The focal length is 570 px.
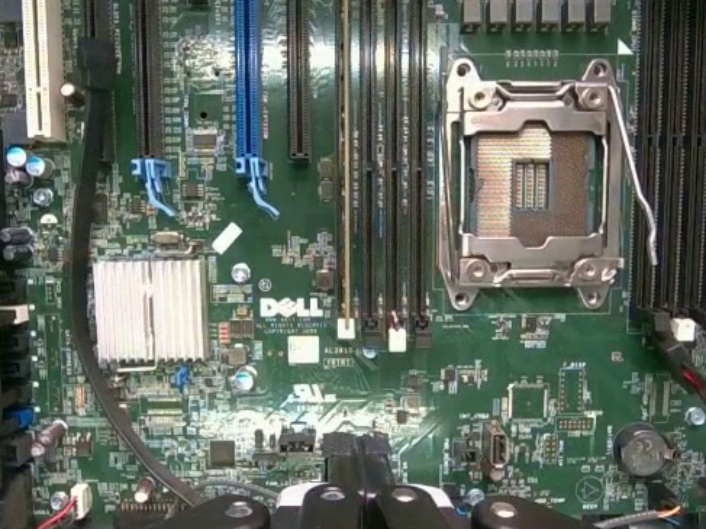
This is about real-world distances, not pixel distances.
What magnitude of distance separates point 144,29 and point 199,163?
0.06 m

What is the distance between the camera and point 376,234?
23.8 cm

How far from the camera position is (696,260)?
243mm

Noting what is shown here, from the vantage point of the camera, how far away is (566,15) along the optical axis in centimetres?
23.6

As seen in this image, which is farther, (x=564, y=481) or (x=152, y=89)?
(x=564, y=481)

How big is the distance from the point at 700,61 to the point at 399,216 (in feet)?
0.45

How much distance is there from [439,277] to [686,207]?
0.348 ft

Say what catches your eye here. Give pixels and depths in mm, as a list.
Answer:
- silver heatsink (150, 309): 230 mm
- open processor socket (532, 187): 240 mm

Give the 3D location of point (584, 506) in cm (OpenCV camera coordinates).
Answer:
(10.2, 10.7, 25.2)

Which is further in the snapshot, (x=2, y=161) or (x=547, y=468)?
(x=547, y=468)

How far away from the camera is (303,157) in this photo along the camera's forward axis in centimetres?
22.8

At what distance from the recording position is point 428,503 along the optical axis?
106 millimetres

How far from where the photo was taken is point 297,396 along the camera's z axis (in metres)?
0.24

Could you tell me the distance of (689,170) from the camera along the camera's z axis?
0.24 metres

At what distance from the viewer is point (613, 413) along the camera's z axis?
0.25 m

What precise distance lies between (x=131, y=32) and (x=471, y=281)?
17.4cm

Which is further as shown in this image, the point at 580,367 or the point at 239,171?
the point at 580,367

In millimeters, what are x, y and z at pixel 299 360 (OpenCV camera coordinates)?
(-23, 41, 241)
